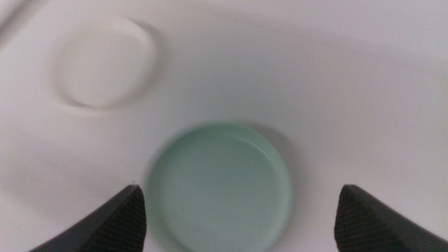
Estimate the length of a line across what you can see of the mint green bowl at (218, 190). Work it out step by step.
Physical span ≈ 17.9 cm
Opposite edges: (145, 188), (291, 188)
Span in pixels = 291 − 145 = 146 px
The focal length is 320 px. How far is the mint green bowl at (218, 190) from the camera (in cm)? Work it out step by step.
Distance = focal length × physical span ÷ span in pixels = 320 × 17.9 ÷ 146 = 39.2 cm
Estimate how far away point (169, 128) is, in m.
0.444
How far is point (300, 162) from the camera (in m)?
0.394
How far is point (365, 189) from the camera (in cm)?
36.9
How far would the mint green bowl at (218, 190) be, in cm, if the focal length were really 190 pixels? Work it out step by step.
Distance = focal length × physical span ÷ span in pixels = 190 × 17.9 ÷ 146 = 23.3 cm
